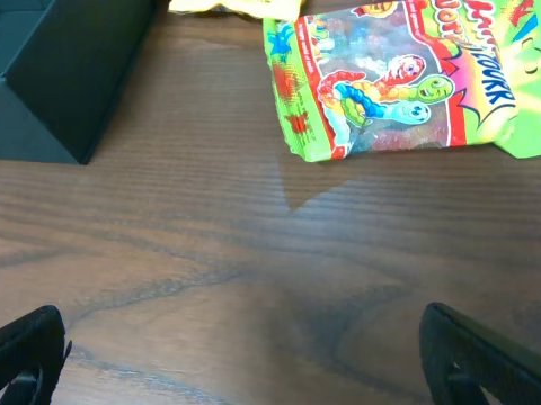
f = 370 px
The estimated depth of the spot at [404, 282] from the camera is 0.19 m.
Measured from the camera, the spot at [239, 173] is 0.23 m away.
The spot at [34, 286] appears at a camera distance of 0.20 m.
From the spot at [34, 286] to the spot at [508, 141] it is 0.28 m.
